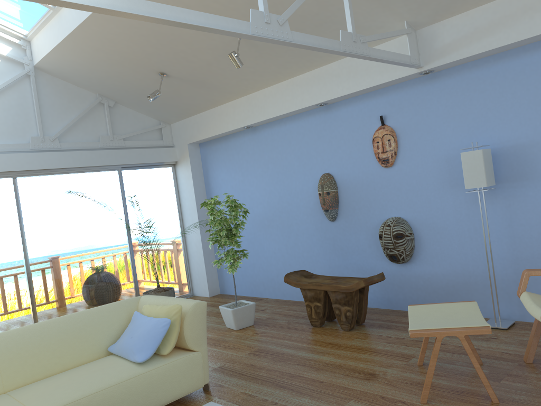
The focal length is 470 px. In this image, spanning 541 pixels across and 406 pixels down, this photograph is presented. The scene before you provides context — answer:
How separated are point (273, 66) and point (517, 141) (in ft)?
8.06

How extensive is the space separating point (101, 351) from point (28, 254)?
2.62m

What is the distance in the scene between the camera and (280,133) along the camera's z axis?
18.4 ft

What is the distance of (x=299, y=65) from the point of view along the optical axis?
4826 mm

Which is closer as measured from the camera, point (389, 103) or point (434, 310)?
point (434, 310)

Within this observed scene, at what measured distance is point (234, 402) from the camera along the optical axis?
311cm

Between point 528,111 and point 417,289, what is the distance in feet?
6.15

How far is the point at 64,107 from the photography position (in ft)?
19.3

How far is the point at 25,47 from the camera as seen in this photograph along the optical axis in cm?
558

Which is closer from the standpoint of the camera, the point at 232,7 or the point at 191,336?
the point at 191,336

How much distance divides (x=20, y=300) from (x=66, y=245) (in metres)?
0.80

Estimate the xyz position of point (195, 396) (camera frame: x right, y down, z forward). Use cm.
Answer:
(-53, 136, 329)

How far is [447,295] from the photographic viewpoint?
170 inches

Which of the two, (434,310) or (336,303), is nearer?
(434,310)

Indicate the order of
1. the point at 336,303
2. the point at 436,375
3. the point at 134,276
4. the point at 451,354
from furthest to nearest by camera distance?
the point at 134,276 > the point at 336,303 > the point at 451,354 > the point at 436,375

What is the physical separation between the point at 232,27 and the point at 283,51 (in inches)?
83.8

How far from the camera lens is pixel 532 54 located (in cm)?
360

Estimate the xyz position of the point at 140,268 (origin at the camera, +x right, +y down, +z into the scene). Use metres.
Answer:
(-1.79, 0.90, 6.44)

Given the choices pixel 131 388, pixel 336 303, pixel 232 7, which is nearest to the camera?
pixel 131 388

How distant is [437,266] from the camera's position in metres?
4.36

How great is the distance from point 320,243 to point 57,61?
3.70m

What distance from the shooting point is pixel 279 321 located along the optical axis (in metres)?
4.90

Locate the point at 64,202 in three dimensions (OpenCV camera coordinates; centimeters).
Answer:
(-253, 0, 577)
